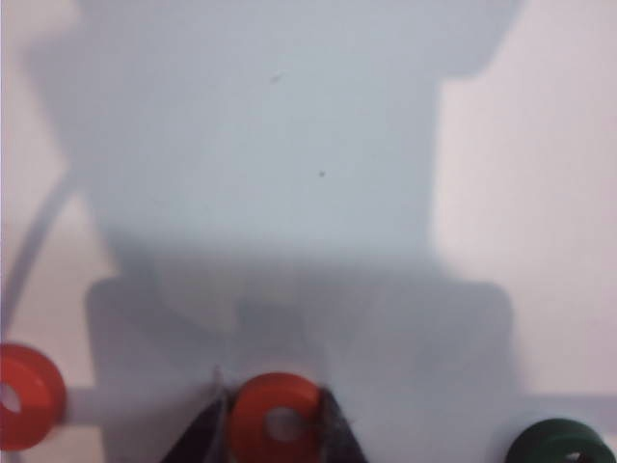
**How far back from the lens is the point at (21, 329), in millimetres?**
97

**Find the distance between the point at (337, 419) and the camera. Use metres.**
0.086

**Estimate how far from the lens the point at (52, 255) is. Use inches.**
3.7

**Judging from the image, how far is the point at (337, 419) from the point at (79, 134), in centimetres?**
7.6

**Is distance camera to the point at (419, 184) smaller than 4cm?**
no

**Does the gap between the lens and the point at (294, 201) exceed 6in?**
no

